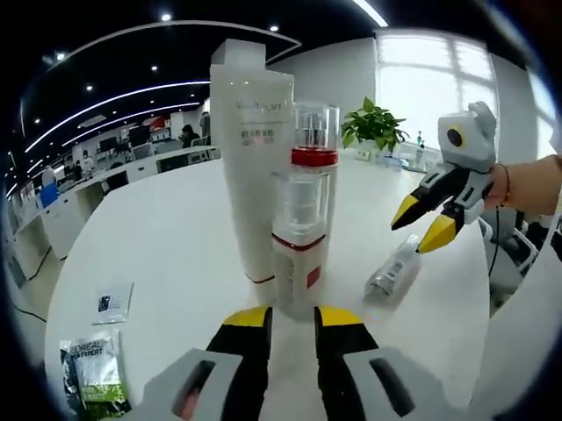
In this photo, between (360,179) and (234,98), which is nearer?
(234,98)

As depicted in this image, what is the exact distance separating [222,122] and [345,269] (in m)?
0.19

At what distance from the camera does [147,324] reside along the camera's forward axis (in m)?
0.12

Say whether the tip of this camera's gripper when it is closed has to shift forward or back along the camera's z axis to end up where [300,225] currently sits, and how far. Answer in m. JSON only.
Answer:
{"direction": "back", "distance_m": 0.022}

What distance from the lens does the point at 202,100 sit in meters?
4.26

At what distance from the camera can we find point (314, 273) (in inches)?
4.79

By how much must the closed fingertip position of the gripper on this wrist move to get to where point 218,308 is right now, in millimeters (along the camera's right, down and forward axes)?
(-64, 30, 27)

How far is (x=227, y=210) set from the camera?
336 millimetres

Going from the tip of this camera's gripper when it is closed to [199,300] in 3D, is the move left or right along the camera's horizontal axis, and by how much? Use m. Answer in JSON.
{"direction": "left", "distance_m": 0.086}

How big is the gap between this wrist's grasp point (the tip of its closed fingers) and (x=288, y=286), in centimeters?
0.6

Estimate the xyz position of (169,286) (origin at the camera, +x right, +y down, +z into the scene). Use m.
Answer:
(-0.134, 0.072, 0.167)

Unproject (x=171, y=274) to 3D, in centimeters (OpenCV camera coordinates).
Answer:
(-14.1, 6.2, 18.4)

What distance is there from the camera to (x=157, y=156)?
190.2 cm

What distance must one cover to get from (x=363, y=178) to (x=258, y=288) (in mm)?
542

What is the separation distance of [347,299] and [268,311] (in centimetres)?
9.3

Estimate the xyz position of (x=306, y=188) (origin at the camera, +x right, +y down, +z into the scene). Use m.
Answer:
(0.009, -0.018, 0.096)

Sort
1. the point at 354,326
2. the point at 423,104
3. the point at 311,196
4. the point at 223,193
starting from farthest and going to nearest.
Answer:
the point at 423,104 > the point at 223,193 > the point at 311,196 > the point at 354,326

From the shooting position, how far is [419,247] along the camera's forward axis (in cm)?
14.7

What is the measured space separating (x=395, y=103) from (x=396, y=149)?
154.0 cm

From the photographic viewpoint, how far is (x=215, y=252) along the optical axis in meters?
0.23

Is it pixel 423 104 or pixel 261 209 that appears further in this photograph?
pixel 423 104

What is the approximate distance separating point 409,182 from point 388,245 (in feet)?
1.60

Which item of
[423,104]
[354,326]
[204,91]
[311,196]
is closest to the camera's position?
[354,326]

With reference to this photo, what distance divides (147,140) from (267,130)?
4733mm

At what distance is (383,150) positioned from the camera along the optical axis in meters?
0.86

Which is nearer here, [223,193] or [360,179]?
[223,193]

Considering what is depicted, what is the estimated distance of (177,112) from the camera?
415.7 centimetres
